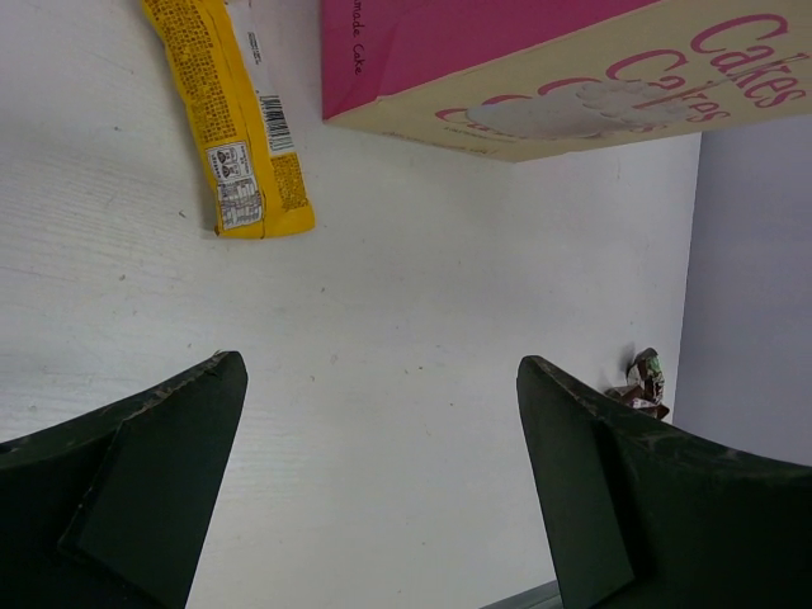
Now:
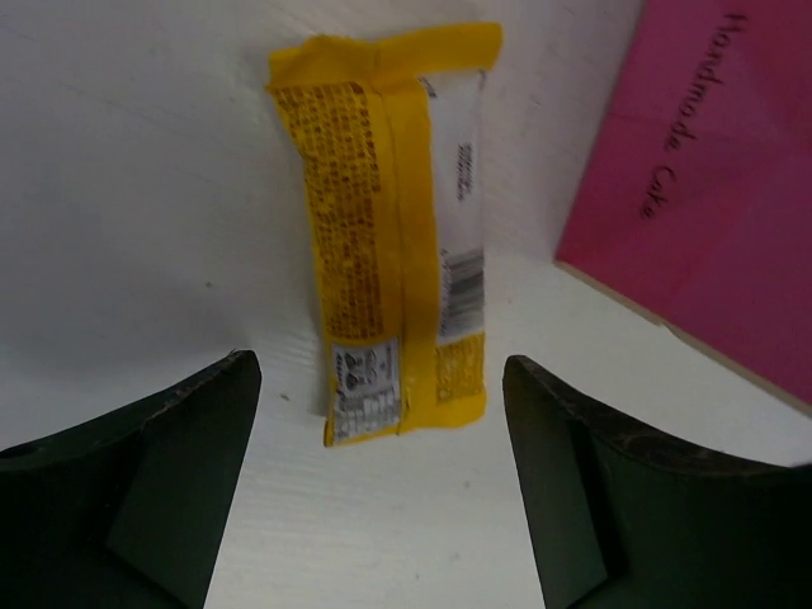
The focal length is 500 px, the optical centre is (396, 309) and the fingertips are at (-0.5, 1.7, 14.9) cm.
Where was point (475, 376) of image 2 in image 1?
[300, 188]
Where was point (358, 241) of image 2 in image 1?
[208, 74]
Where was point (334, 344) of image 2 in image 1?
[208, 149]
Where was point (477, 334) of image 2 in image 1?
[293, 153]
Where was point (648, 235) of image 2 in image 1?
[363, 81]
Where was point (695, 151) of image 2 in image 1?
[367, 32]
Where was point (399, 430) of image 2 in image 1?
[264, 224]
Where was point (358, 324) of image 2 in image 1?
[220, 128]
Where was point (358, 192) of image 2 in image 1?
[202, 46]
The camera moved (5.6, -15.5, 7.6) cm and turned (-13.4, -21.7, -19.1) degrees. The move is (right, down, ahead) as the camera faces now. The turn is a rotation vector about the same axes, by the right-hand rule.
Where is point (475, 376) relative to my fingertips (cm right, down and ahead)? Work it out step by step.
Match in image 1: (300, 188)
Lens distortion: small
Without the rotation = (300, 188) rotated by (13.4, 21.7, 19.1) degrees = (561, 57)
Disparity in y = 57 - 376 = -319 px
Pixels from centre = 57 - 309 = -252 px
Depth = (focal length × move down - pixels from centre × move ahead) / disparity = (500 × (-15.5) - (-252) × 7.6) / (-319) = (-7750 - (-1915.2)) / (-319) = -5834.8 / (-319) = 18.3 cm
Right of the camera = (x - centre x) × depth / focal length = (475 - 396) × 18.3 / 500 = 2.9 cm
Down from the camera = (y - centre y) × depth / focal length = (376 - 309) × 18.3 / 500 = 2.5 cm
Offset = (right, down, depth) - fingertips = (2.9, 2.5, 18.3) - (-0.5, 1.7, 14.9) = (3.4, 0.8, 3.4) cm
Between the fingers? no
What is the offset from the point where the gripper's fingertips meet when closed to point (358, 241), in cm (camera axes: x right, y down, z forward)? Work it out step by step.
Match in image 1: (208, 74)
Lens distortion: small
Without the rotation = (208, 74) rotated by (13.4, 21.7, 19.1) degrees = (506, -99)
Disparity in y = -99 - 241 = -340 px
Pixels from centre = -99 - 309 = -408 px
Depth = (focal length × move down - pixels from centre × move ahead) / disparity = (500 × (-15.5) - (-408) × 7.6) / (-340) = (-7750 - (-3100.8)) / (-340) = -4649.2 / (-340) = 13.7 cm
Right of the camera = (x - centre x) × depth / focal length = (358 - 396) × 13.7 / 500 = -1.0 cm
Down from the camera = (y - centre y) × depth / focal length = (241 - 309) × 13.7 / 500 = -1.9 cm
Offset = (right, down, depth) - fingertips = (-1.0, -1.9, 13.7) - (-0.5, 1.7, 14.9) = (-0.5, -3.6, -1.2) cm
Between the fingers? no
